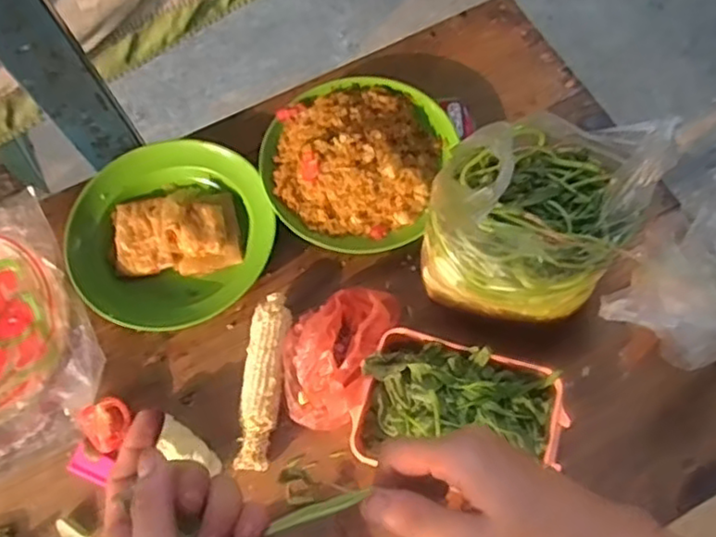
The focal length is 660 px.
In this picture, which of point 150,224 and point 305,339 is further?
point 150,224

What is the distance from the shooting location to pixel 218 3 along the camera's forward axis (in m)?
1.082

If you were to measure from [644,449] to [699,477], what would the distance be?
55 millimetres

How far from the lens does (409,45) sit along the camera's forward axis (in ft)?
2.853

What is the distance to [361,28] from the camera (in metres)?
2.122

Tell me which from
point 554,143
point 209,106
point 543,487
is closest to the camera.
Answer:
point 543,487

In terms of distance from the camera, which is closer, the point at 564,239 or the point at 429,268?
the point at 564,239

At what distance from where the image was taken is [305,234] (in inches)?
27.52

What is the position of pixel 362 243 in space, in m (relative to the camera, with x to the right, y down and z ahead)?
(0.005, -0.026, 0.706)

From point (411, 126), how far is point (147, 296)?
0.348 meters

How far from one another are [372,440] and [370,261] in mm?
199

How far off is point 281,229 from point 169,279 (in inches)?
5.25

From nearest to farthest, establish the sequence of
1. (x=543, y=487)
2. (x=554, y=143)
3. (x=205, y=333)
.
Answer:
(x=543, y=487), (x=554, y=143), (x=205, y=333)

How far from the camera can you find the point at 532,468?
341 mm

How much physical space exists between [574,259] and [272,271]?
0.316 metres

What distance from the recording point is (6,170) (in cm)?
130.7

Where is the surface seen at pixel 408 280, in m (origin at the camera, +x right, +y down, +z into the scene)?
(0.056, 0.014, 0.719)

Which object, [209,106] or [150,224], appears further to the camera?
[209,106]

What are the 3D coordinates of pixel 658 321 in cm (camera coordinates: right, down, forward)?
(25.0, 4.4, 54.8)

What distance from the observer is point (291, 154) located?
2.418 feet

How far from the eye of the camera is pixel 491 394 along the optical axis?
58.5 cm

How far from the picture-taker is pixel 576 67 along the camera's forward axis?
2285mm

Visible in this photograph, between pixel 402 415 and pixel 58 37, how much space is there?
0.455 metres
